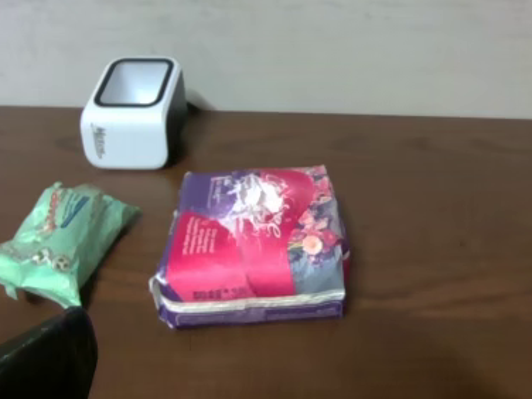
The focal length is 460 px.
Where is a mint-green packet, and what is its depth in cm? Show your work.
Position in the image: (43, 263)
Edges: (9, 294), (76, 186)
Apparent size = √((76 − 9)² + (294 − 186)²) = 127 px
Physical size ≈ 9.1 cm
Depth = focal length × physical size / apparent size = 460 × 9.1 / 127 = 33.0 cm
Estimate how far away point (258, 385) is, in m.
0.27
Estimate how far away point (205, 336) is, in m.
0.30
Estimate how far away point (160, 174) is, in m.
0.47
